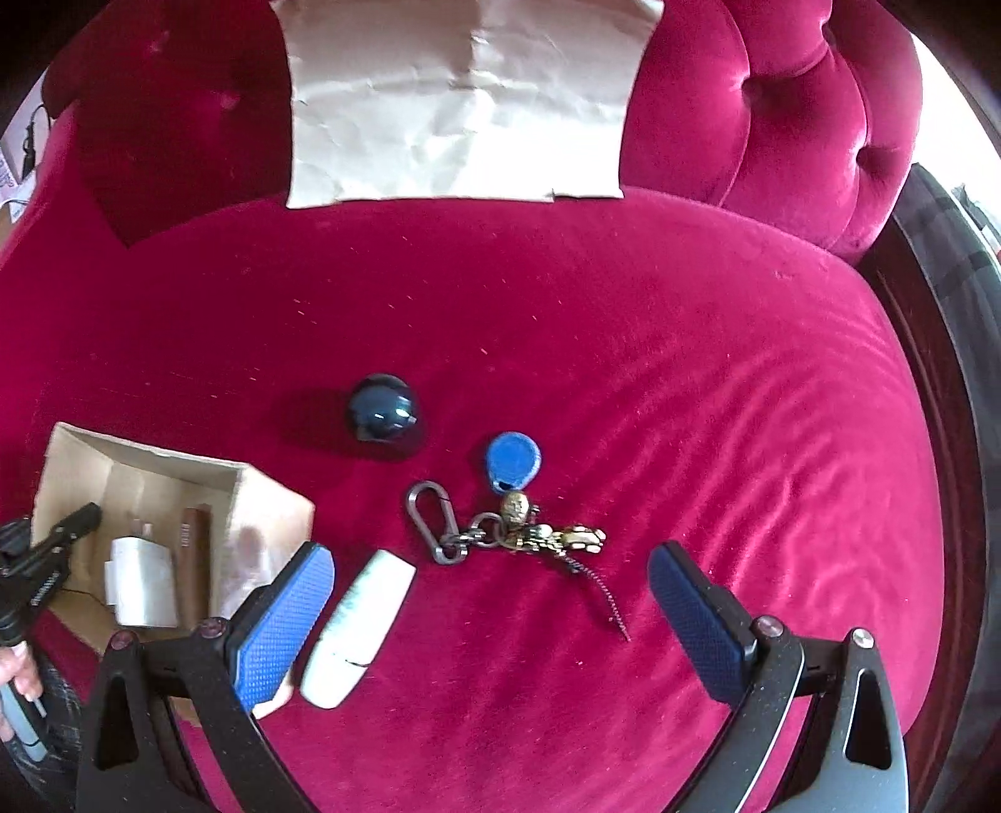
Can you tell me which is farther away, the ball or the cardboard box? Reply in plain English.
Between the cardboard box and the ball, the one that lies farther from the camera is the ball.

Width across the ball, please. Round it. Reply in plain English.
The physical width of the ball comes out to 3 cm.

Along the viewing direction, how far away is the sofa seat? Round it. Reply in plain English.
The scene depth at the sofa seat is 21 cm.

